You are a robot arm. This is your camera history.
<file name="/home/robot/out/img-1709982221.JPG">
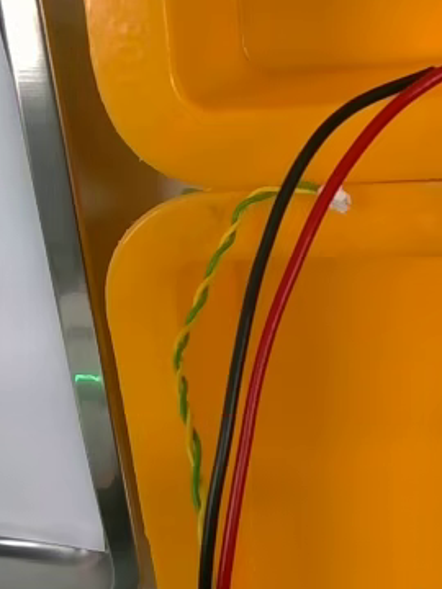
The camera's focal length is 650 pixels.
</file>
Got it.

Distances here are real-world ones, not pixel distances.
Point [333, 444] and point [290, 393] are 25 millimetres apart.
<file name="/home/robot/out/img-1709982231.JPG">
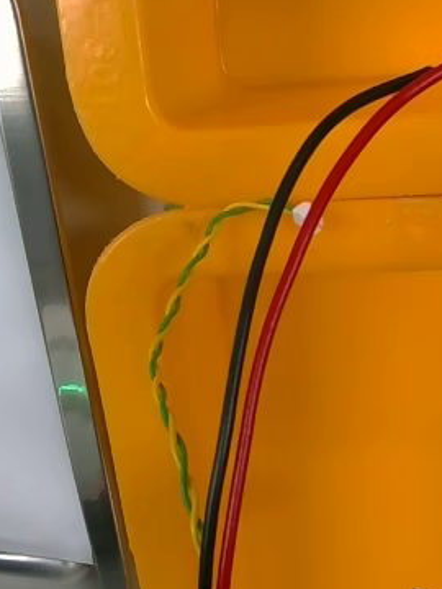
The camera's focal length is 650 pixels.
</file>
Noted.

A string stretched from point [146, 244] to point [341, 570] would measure 168 millimetres.
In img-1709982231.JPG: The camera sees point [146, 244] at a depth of 141 millimetres.
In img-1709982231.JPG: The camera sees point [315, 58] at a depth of 186 millimetres.
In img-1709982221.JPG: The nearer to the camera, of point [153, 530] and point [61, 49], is point [153, 530].
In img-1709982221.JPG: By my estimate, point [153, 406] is 157 millimetres from the camera.
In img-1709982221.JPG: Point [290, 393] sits 222 millimetres from the camera.
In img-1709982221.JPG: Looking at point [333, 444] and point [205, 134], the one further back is point [333, 444].
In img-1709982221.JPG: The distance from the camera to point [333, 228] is 135 millimetres.
